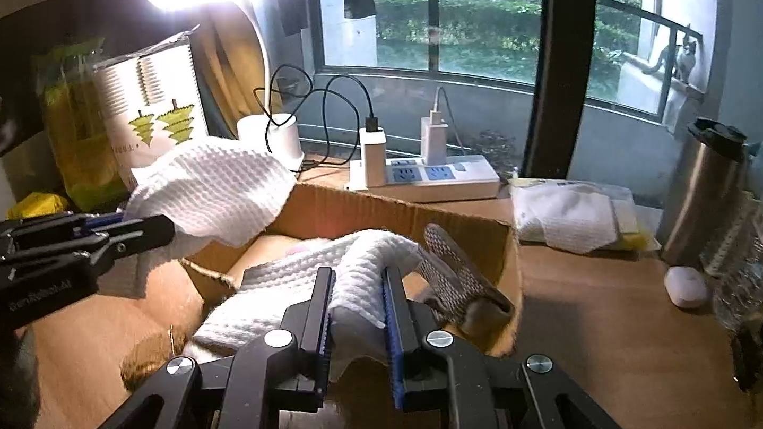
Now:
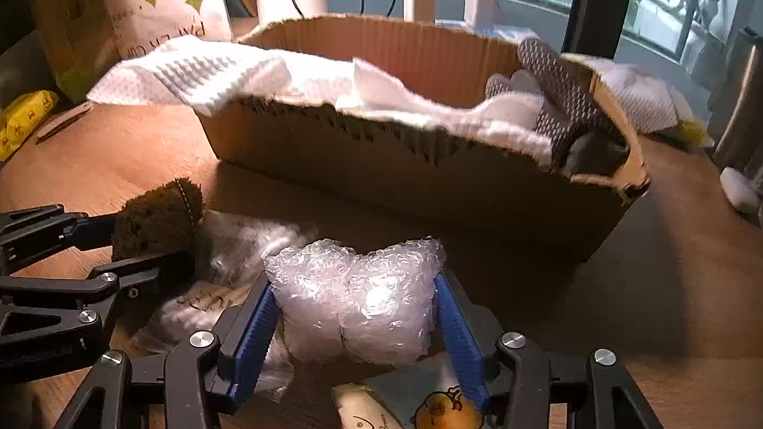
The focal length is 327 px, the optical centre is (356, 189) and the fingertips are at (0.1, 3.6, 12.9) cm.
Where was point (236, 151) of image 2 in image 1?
[214, 297]
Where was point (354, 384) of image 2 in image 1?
out of view
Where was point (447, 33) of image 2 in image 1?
[381, 201]
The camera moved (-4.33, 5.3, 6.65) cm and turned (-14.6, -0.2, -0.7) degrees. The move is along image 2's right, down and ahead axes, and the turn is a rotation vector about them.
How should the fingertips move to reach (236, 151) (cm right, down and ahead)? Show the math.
In image 1: (214, 297)
Lens distortion: too large to triangulate
Depth by eye ≈ 20.5 cm
Right of the camera ≈ -8.0 cm
Down from the camera ≈ -2.6 cm
Offset = (right, down, depth) - fingertips = (-8.0, -2.6, 20.5) - (0.1, 3.6, 12.9) = (-8.1, -6.2, 7.6) cm
Would closing now pinch that exact spot? no
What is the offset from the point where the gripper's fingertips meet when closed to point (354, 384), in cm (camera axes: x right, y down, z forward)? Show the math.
In image 1: out of view, so can't triangulate
Depth by eye ≈ 10.7 cm
Right of the camera ≈ -0.1 cm
Down from the camera ≈ 7.3 cm
Offset = (right, down, depth) - fingertips = (-0.1, 7.3, 10.7) - (0.1, 3.6, 12.9) = (-0.2, 3.7, -2.2) cm
Would closing now pinch that exact spot? no
